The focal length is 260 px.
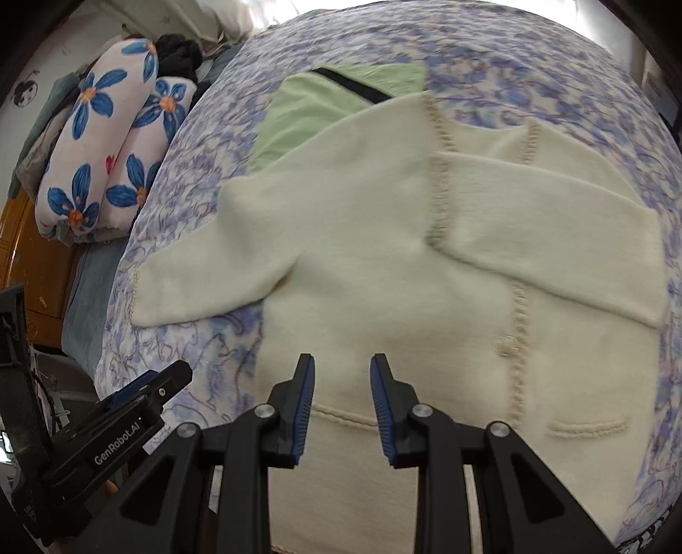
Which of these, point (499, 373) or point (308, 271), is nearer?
point (499, 373)

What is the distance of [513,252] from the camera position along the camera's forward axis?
23.6 cm

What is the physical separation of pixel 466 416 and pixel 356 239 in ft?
0.722

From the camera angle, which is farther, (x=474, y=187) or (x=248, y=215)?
(x=248, y=215)

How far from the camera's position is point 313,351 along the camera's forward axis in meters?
0.278

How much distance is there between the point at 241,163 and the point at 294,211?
23.5 centimetres

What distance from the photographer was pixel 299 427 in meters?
0.077

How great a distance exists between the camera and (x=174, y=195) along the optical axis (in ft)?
1.596

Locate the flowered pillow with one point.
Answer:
(111, 145)

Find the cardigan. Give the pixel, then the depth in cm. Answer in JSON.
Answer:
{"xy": [367, 256], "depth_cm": 28.1}

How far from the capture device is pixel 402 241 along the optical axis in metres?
0.274

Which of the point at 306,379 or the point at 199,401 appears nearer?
the point at 306,379

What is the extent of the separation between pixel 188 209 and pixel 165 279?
155 mm

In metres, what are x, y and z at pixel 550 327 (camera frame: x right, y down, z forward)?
(0.217, 0.036, 0.206)

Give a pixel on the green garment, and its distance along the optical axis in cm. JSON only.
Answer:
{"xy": [307, 115], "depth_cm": 33.8}

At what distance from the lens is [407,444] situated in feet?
0.222

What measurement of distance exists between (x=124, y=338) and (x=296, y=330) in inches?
17.66

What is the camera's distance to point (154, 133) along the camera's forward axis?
512 millimetres

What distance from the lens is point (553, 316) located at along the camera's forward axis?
20.7 centimetres

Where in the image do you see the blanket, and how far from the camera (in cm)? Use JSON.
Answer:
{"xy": [200, 358], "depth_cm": 34.4}

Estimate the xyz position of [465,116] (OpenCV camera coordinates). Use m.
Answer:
(0.190, -0.271, 0.300)
